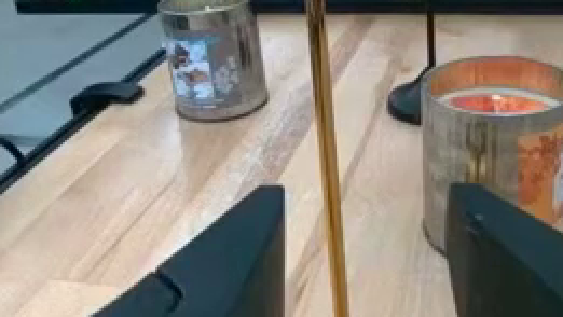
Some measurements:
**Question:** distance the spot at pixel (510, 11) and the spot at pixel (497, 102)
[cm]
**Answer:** 37.2

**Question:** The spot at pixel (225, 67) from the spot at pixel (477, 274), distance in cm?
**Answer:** 44.3

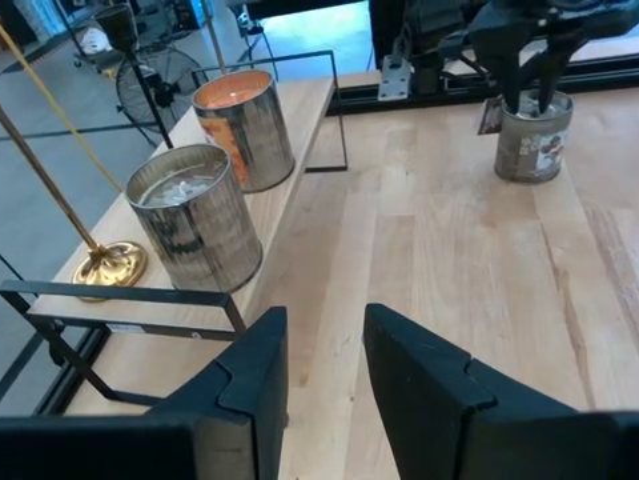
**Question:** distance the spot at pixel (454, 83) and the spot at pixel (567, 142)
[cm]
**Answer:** 22.3

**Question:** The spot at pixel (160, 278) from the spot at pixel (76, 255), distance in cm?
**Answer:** 10.8

